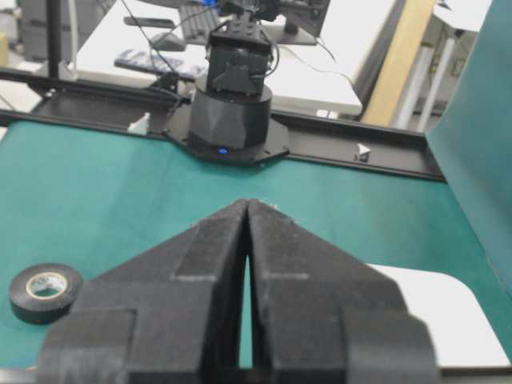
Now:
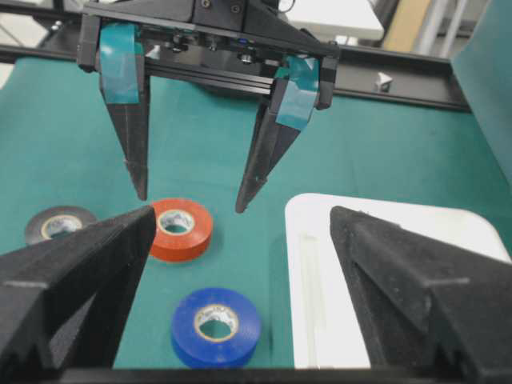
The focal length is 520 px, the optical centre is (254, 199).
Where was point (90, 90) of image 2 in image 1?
[80, 154]
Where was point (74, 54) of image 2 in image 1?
[67, 119]
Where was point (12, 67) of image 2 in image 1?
[5, 130]
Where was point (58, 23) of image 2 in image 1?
[52, 90]
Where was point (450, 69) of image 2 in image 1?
[425, 142]
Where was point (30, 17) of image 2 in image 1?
[25, 84]
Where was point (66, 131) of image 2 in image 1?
[55, 192]
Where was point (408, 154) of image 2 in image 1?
[387, 220]
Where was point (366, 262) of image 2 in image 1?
on the gripper
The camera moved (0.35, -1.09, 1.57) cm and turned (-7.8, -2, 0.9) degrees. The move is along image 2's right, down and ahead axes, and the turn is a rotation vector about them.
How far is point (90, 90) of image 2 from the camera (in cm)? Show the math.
In image 1: (80, 154)
Lens distortion: small
Without the rotation = (80, 154) rotated by (7.8, 2, -0.9) degrees = (95, 85)
Shift in x = 95 - 90 = 5 px, too small to triangulate
Depth: about 71.0 cm
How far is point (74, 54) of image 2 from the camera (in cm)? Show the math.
In image 1: (67, 119)
Lens distortion: small
Without the rotation = (67, 119) rotated by (7.8, 2, -0.9) degrees = (80, 49)
Shift in x = 80 - 74 = 6 px, too small to triangulate
Depth: about 76.9 cm
